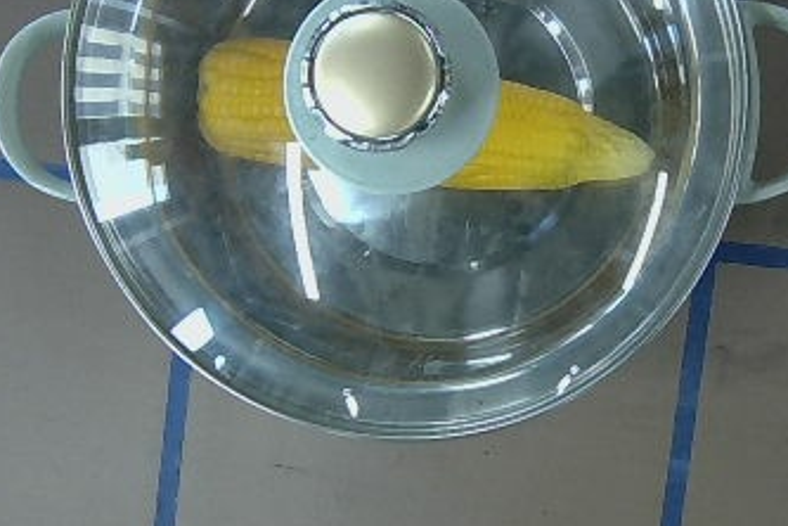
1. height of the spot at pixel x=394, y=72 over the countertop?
approx. 19.3 centimeters
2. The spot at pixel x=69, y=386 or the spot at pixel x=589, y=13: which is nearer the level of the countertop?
the spot at pixel x=69, y=386
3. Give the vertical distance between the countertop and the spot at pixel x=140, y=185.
approx. 12.0 centimeters
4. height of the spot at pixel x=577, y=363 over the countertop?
approx. 13.0 centimeters
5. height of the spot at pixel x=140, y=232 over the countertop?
approx. 12.7 centimeters
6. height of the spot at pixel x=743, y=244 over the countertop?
approx. 0.0 centimeters
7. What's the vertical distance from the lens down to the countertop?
approx. 51.7 centimeters
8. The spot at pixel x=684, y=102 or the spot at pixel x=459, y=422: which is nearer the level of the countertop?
the spot at pixel x=684, y=102
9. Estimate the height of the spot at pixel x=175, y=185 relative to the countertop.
approx. 10.7 centimeters
